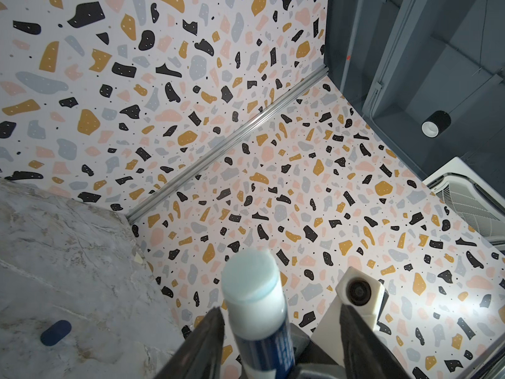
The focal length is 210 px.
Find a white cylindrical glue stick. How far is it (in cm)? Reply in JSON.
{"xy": [254, 297], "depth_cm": 7.7}
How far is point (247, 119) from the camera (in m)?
0.825
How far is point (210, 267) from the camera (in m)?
0.734
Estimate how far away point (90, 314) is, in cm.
41.6
